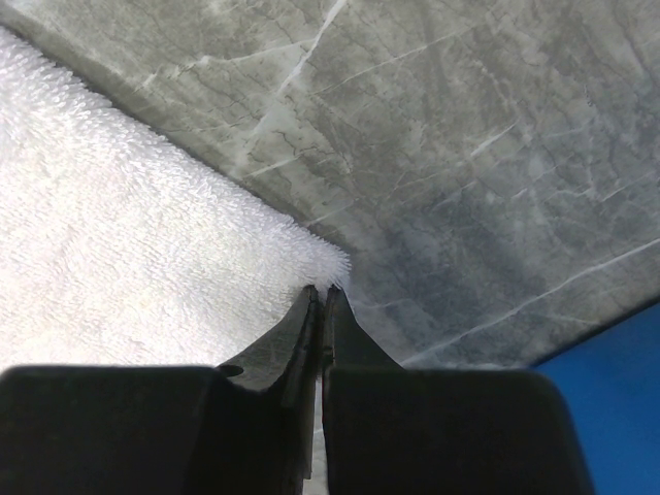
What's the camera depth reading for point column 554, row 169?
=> 14.5 cm, roughly.
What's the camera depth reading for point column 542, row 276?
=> 16.6 cm, roughly.
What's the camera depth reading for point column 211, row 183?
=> 12.6 cm, roughly.
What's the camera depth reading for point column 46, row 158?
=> 11.2 cm, roughly.
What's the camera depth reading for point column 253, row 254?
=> 13.5 cm, roughly.
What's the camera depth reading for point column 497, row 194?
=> 14.6 cm, roughly.
